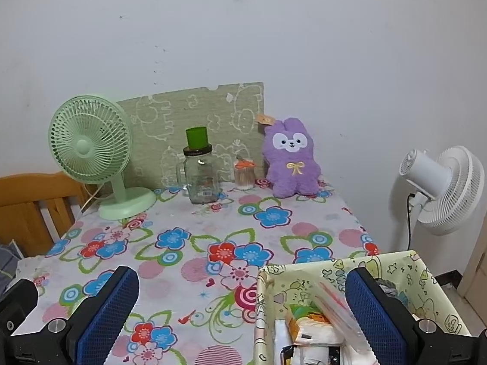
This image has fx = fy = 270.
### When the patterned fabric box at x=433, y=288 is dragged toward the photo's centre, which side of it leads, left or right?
left

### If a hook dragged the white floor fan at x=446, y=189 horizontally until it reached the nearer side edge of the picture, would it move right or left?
right

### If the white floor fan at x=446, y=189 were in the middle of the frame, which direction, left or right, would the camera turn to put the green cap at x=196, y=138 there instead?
left

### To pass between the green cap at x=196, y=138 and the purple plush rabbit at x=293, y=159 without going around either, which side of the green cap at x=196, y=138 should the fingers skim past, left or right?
right

